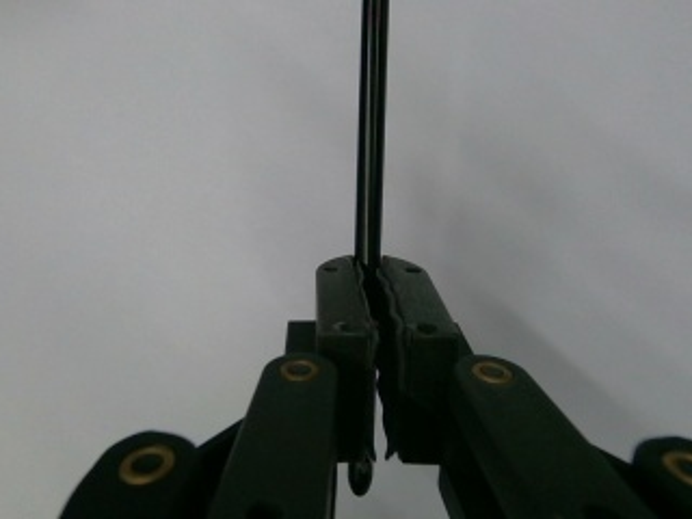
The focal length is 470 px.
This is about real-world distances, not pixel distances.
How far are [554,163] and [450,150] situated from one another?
1.35 inches

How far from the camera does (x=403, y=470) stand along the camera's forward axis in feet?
0.436

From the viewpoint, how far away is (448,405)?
0.244 ft

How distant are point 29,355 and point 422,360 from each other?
6.05 inches

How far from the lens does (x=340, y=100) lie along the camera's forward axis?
0.584 ft

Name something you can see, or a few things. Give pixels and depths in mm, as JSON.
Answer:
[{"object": "slim handle", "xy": [370, 130], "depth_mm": 100}]

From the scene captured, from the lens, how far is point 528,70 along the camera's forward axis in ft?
0.567

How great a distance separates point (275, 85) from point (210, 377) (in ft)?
0.370

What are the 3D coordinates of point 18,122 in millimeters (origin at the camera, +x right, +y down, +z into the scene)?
(-141, -59, 193)

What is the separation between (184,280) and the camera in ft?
0.538

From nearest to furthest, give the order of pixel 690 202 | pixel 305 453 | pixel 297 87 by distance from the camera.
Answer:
pixel 305 453 → pixel 690 202 → pixel 297 87

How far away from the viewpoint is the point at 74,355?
16.0cm

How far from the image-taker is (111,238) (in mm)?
172

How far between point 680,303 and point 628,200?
35 mm

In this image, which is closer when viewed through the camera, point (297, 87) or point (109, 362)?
point (109, 362)

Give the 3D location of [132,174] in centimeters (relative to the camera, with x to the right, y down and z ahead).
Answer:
(-8.3, -3.3, 17.9)

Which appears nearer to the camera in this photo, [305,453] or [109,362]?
[305,453]

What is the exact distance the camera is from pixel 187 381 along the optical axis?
153 mm
